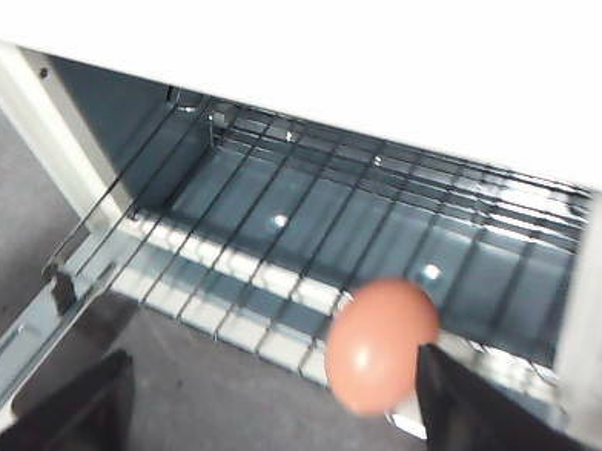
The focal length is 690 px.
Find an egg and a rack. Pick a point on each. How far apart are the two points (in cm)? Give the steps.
Egg: at (389, 319), depth ≈ 29.1 cm
Rack: at (289, 212), depth ≈ 44.7 cm
Offset across the image ≈ 5.8 cm
Depth offset = 44.7 - 29.1 = 15.6 cm
Straight-line distance = √(offset across the image² + depth offset²) = √(5.8² + 15.6²) = 16.6 cm
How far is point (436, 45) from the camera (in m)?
0.234
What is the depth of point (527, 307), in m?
0.376
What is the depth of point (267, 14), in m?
0.265
